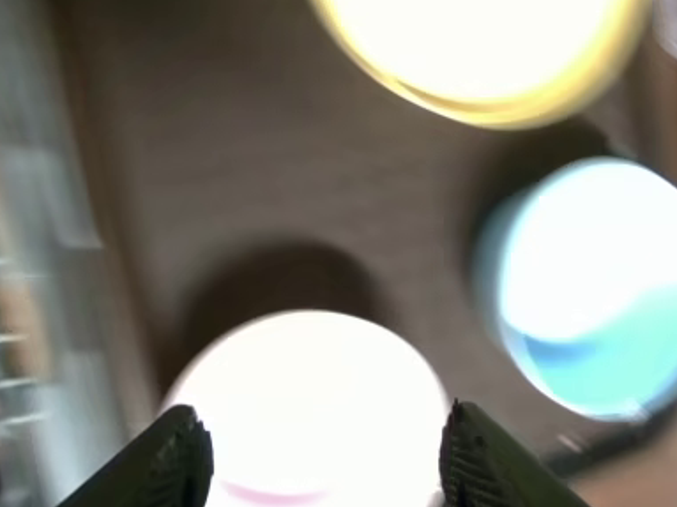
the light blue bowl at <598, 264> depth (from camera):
31.4 cm
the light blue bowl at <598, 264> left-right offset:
right: 15.4 cm
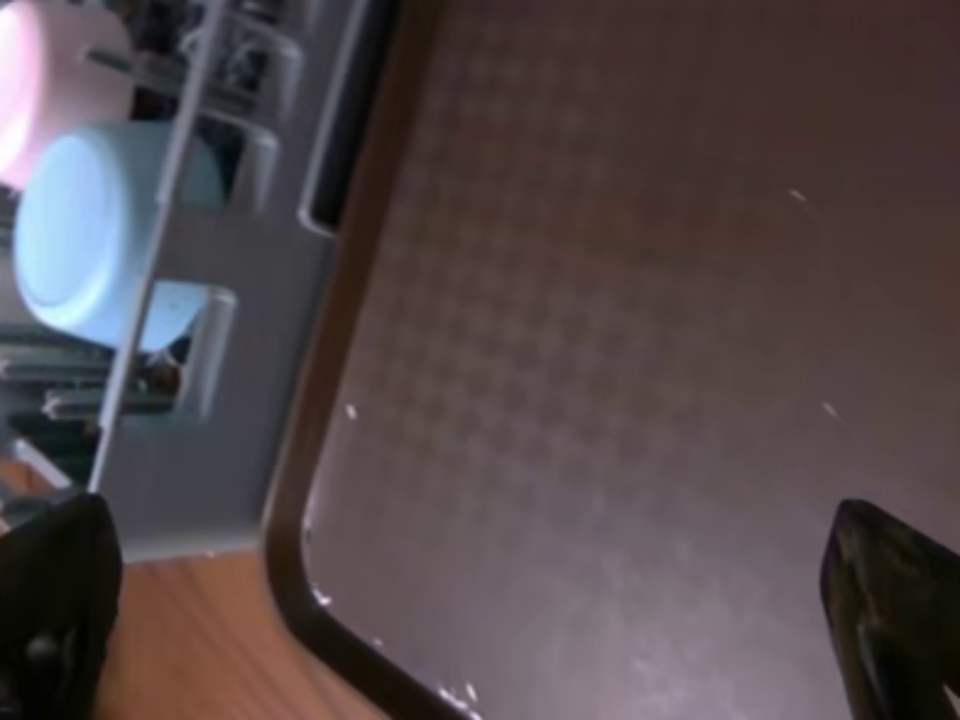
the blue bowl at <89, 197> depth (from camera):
35.2 cm
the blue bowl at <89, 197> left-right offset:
left: 16.7 cm
